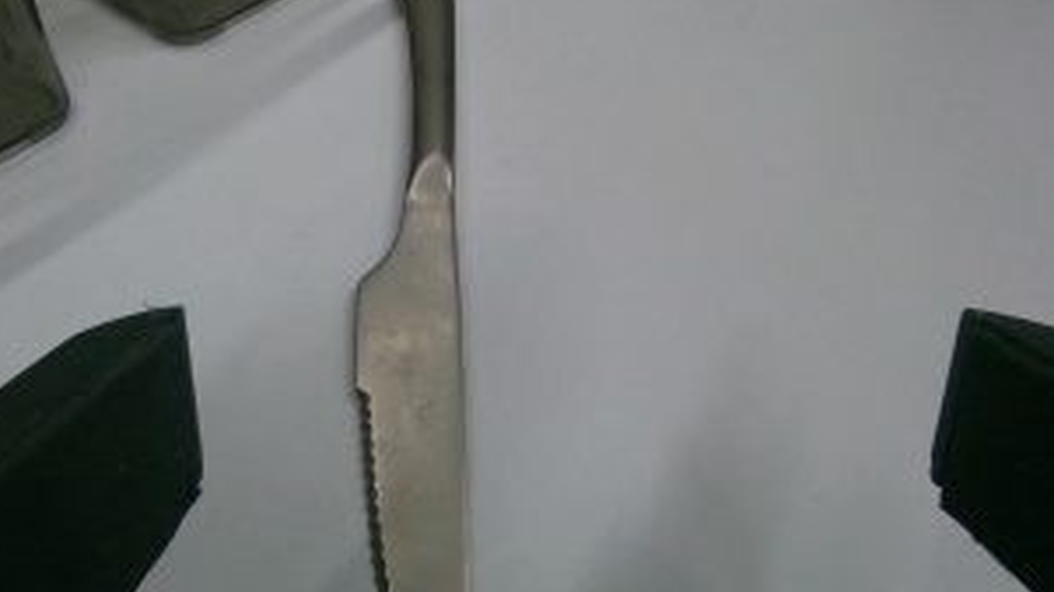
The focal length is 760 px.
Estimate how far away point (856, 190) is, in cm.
19.8
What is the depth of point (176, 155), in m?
0.18
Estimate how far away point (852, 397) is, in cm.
15.7
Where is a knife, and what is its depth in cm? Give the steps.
Location: (411, 397)
Endpoints: (357, 322), (459, 319)
Span in the image = √((459 − 357)² + (322 − 319)²) = 102 px
True span ≈ 2.0 cm
Distance = focal length × true span ÷ span in the image = 760 × 2.0 ÷ 102 = 14.9 cm
